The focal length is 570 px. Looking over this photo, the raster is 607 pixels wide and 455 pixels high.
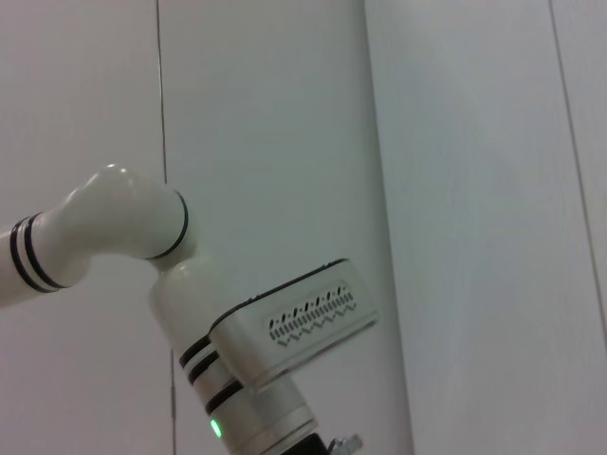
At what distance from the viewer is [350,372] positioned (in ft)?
2.656

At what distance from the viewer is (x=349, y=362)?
0.811m

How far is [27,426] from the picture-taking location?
69.7 centimetres

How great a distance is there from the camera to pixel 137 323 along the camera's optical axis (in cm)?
74.7

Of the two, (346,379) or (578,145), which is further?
(346,379)

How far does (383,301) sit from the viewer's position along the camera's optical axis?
32.95 inches

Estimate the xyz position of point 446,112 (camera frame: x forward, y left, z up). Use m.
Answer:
(0.717, -0.169, 0.145)

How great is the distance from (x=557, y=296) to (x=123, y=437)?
0.537m

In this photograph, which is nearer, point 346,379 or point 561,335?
point 561,335

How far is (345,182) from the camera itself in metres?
0.846

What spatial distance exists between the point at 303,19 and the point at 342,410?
572mm

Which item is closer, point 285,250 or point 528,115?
point 528,115

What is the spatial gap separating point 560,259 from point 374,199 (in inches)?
13.02

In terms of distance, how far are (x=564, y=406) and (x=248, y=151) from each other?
0.503 m

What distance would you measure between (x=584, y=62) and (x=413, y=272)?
34.6cm

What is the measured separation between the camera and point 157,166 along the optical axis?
77.5 centimetres

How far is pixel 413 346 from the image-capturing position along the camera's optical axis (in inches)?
31.10

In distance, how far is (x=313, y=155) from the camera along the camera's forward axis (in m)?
0.838

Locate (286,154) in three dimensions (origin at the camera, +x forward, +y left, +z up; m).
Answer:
(0.827, 0.033, 0.108)

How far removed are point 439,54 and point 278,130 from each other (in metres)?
0.245

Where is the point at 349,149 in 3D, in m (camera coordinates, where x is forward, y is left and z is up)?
(0.855, -0.059, 0.119)
